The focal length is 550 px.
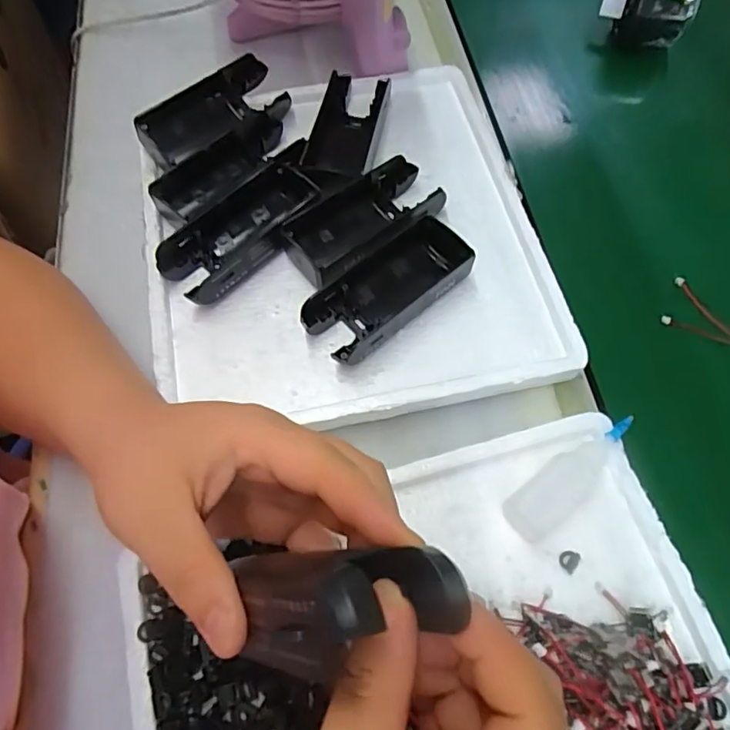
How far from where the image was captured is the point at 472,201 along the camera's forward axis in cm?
39.1

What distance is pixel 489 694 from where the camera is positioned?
15.0 cm

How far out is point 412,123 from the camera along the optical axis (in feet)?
1.434

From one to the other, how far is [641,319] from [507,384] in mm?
638

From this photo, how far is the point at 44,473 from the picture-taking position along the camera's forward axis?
31.5cm

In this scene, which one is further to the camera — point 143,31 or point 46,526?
point 143,31

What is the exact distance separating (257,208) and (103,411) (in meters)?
0.197

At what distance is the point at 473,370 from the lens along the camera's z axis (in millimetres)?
331

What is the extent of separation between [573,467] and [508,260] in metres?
0.146

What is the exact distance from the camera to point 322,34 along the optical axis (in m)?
0.492

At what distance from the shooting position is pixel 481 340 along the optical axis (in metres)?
0.344

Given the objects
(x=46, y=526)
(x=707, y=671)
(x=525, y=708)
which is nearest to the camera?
(x=525, y=708)

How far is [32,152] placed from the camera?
0.486 meters

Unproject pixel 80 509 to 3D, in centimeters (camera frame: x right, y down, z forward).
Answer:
(-16.0, 8.1, 30.9)

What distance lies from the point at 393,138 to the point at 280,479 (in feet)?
1.069

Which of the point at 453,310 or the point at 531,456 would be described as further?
the point at 453,310

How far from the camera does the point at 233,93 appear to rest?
41.0 cm

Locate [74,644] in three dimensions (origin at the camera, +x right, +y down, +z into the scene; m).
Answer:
(-0.149, 0.143, 0.282)

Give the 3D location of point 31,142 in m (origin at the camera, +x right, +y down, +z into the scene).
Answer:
(-0.297, -0.199, 0.492)

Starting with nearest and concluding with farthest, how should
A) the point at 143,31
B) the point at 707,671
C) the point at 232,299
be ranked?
the point at 707,671 → the point at 232,299 → the point at 143,31

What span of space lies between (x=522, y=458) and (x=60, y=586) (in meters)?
0.260

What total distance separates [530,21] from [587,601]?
178.0 cm

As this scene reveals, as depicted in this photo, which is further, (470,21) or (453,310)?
(470,21)
